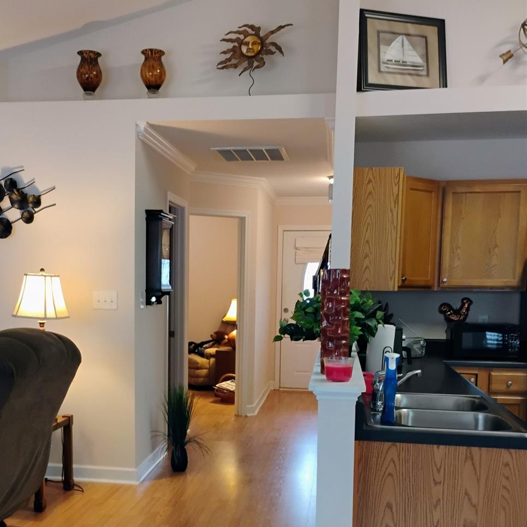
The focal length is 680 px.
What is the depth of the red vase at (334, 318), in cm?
253.2
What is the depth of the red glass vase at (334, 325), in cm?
253.2
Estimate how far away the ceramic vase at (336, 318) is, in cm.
253.2
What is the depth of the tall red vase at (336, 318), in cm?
253.2
